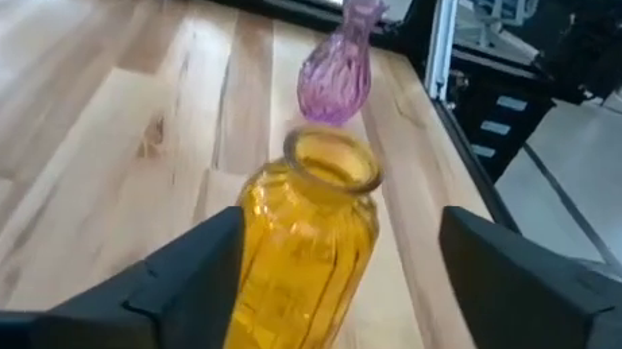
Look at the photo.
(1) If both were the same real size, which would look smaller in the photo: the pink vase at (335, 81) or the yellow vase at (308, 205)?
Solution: the pink vase
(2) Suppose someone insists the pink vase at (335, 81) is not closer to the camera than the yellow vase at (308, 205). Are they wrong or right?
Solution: right
